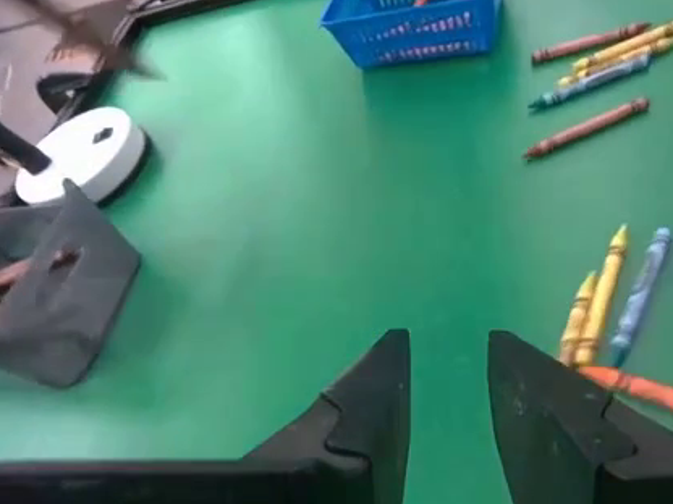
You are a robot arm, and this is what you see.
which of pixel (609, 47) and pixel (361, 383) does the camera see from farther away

Pixel (609, 47)

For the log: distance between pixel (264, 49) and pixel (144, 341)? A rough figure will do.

Approximately 34 cm

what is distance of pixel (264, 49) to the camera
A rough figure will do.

Approximately 58 cm

